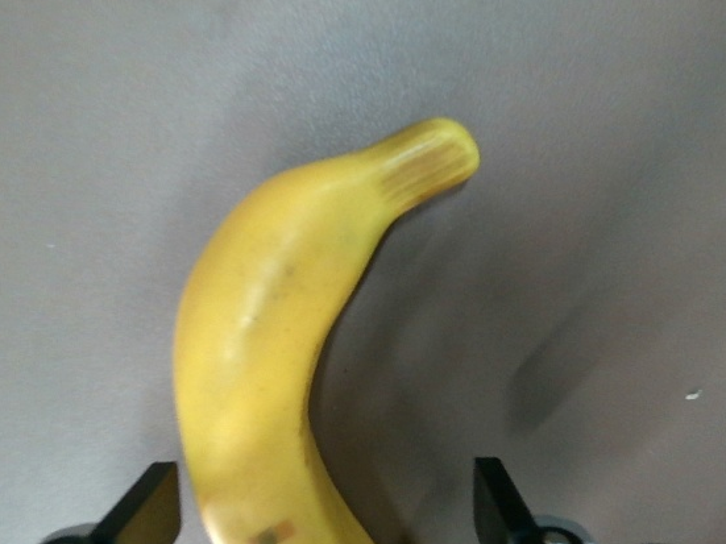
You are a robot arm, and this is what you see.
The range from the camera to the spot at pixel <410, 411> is 15.7 centimetres.
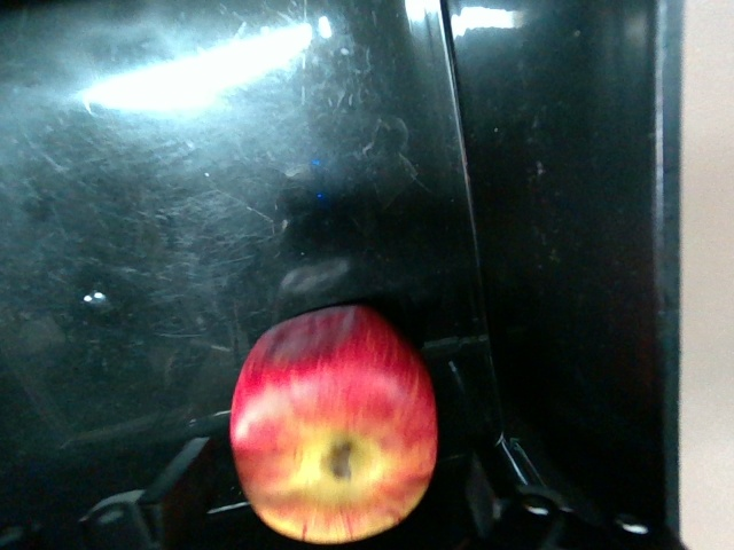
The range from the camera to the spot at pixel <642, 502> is 10.6 centimetres.
